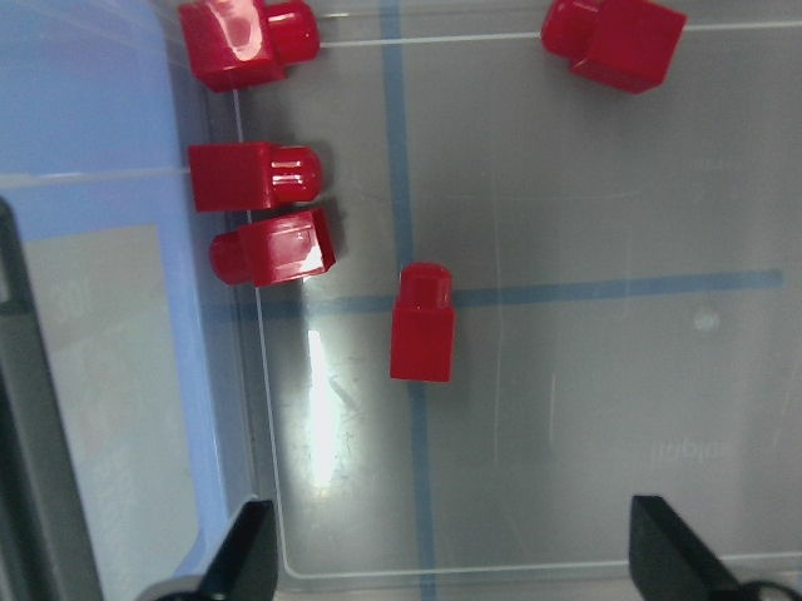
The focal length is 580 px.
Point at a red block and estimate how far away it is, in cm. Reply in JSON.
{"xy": [424, 319], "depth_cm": 28.3}
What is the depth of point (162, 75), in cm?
26.4
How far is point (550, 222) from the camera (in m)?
0.312
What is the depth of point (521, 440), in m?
0.339
